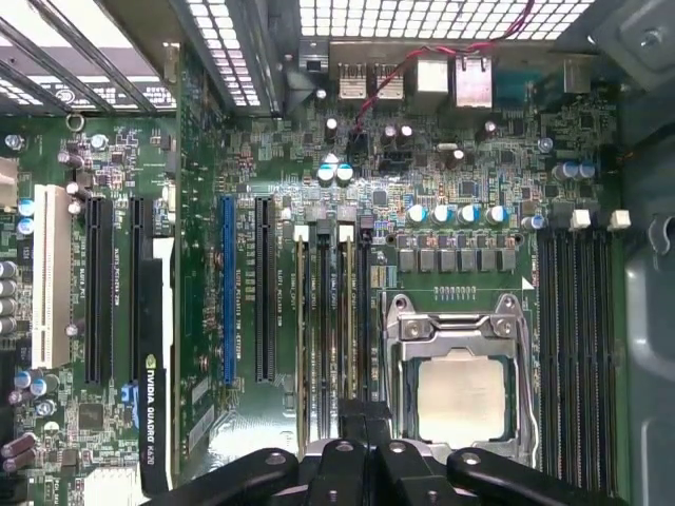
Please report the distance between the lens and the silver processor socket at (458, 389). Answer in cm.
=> ~20.4 centimeters.
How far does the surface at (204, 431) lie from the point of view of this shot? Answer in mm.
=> ~164 millimeters.
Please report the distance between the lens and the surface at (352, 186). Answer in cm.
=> ~21.3 centimeters.
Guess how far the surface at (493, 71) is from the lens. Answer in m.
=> ~0.201 meters.
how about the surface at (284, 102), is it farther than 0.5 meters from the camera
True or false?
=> False.
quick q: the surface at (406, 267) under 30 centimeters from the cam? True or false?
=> True.
